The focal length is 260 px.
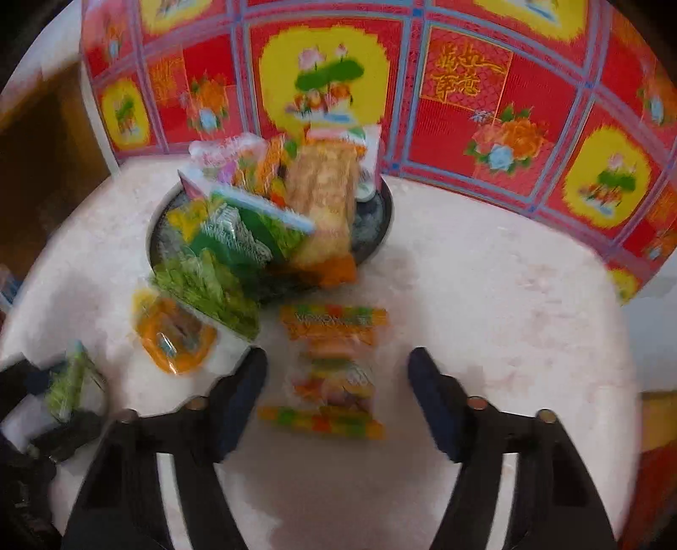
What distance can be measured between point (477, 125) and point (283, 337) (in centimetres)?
21.4

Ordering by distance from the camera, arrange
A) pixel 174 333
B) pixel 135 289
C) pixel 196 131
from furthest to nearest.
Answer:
pixel 196 131, pixel 135 289, pixel 174 333

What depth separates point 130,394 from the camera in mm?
101

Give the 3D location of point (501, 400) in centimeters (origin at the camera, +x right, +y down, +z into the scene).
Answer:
(8.5, 6.2, 10.7)

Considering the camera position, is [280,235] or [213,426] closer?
[213,426]

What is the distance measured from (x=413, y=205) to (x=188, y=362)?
18.8 centimetres

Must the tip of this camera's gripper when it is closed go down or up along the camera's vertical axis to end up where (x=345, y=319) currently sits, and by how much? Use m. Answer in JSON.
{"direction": "up", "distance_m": 0.021}

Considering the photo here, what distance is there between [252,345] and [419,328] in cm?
8.9

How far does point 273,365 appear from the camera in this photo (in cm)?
12.0

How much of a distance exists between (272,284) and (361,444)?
3.35 inches

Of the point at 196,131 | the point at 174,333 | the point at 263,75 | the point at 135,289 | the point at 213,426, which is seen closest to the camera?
the point at 213,426

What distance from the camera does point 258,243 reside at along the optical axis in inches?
4.21

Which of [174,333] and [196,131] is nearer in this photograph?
[174,333]

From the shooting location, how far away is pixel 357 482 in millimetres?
89

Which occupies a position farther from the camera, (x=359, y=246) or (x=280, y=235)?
(x=359, y=246)

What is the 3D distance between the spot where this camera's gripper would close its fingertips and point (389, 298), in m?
0.042

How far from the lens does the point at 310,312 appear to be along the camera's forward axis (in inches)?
4.68

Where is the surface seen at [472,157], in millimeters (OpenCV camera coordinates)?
(116, -110, 187)

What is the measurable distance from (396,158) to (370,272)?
0.413 ft

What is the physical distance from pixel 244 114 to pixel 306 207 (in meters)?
0.171

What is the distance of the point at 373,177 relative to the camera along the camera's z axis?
157 mm

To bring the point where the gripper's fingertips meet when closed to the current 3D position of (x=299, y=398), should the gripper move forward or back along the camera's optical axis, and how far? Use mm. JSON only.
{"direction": "back", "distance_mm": 31}

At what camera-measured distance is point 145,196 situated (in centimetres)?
20.5

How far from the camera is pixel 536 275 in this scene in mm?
155

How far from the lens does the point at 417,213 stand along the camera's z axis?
0.617ft

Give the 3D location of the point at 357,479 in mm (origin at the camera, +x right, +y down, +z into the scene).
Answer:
(8, 86, 90)

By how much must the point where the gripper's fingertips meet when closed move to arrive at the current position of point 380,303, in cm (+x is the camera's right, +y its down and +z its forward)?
(2.1, -2.5, 1.4)
